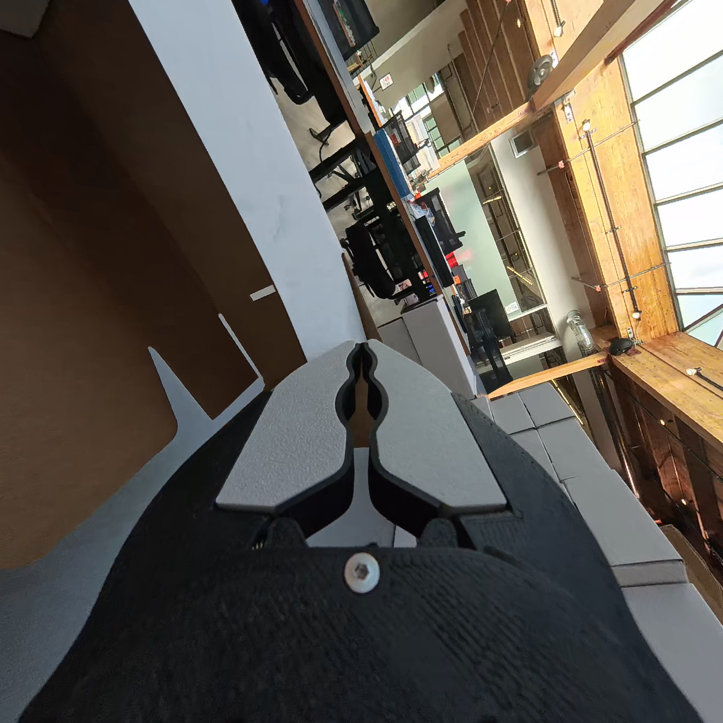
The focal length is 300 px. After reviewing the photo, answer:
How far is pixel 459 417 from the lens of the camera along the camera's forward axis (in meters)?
0.086

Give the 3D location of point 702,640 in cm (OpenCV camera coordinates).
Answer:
(24.2, 19.8, 21.5)

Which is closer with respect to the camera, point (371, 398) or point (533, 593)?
point (533, 593)

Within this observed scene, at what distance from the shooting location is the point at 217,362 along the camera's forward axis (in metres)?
0.226

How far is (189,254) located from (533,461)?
7.27 inches

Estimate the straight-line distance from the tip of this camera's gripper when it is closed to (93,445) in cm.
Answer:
15.5

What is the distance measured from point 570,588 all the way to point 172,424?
224mm

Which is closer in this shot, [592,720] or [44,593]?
[592,720]

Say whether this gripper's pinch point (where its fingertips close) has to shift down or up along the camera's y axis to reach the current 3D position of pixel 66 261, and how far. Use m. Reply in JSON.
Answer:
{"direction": "up", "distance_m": 0.048}

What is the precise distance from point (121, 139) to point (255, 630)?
202 millimetres

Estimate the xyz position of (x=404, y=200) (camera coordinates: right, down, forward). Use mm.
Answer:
(224, -844, 1591)

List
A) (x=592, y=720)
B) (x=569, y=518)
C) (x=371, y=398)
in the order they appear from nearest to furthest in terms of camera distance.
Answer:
(x=592, y=720)
(x=569, y=518)
(x=371, y=398)

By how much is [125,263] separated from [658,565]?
1.468 ft

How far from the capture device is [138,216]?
0.531ft

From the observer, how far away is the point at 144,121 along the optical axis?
0.439 feet

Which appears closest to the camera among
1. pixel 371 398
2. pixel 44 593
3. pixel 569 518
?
pixel 569 518

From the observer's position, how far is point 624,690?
0.039 m

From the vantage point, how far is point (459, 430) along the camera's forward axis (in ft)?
0.268

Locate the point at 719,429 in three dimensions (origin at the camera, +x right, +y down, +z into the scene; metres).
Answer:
(4.488, 0.848, 3.804)

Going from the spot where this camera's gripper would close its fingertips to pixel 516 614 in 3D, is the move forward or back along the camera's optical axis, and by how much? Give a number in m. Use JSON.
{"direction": "back", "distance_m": 0.100}

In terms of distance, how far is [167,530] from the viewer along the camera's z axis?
5.9 cm

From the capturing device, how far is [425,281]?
1.794m

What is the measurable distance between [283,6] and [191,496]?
2158mm

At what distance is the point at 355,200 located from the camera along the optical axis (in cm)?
404.3

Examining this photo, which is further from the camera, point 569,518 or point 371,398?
point 371,398

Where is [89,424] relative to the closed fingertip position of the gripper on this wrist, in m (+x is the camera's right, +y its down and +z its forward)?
(-0.148, 0.042, 0.020)

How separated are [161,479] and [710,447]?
6.685 m
